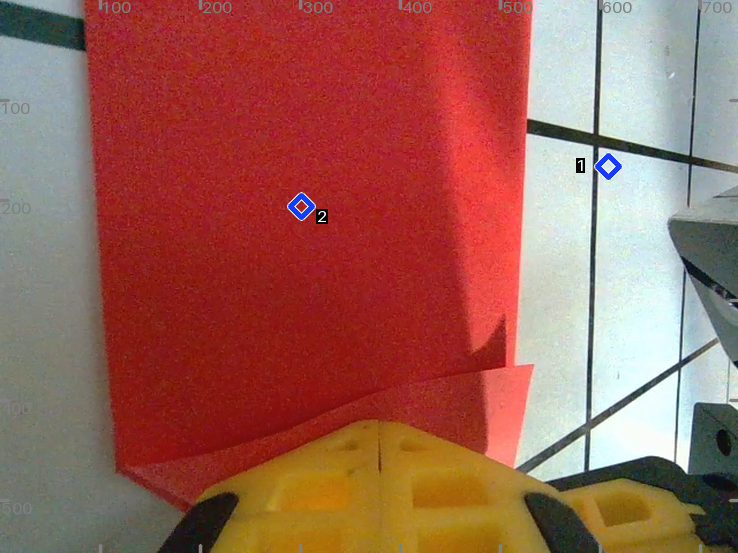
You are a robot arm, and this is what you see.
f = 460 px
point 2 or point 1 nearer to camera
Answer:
Point 2 is the nearer one.
